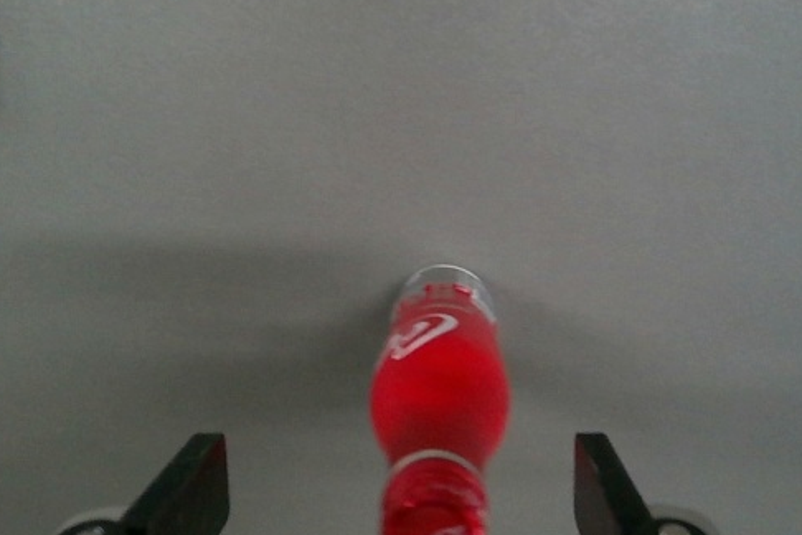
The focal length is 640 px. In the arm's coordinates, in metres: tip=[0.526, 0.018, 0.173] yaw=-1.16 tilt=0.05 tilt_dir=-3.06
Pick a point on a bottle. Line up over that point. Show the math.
Bottle: pixel (438, 390)
Spot straight below the gripper: (411, 339)
Offset right in the picture ≈ 0.010 m
Offset up in the picture ≈ -0.008 m
Picture right, in the arm's axes = (cos(yaw), sin(yaw)) = (cos(-1.16), sin(-1.16)) = (0.399, -0.917)
Picture up, in the arm's axes = (-sin(yaw), cos(yaw)) = (0.917, 0.399)
Move = offset right * picture right + offset up * picture up = 0.010 * (0.399, -0.917) + (-0.008) * (0.917, 0.399) = (-0.003, -0.012) m
Target = tip + move = (0.526, 0.018) + (-0.003, -0.012) = (0.523, 0.006) m
Length of the move = sqrt((-0.003)^2 + (-0.012)^2) = 0.012 m
Lined up before the move (within 0.02 m)? 0.012 < 0.02, so yes
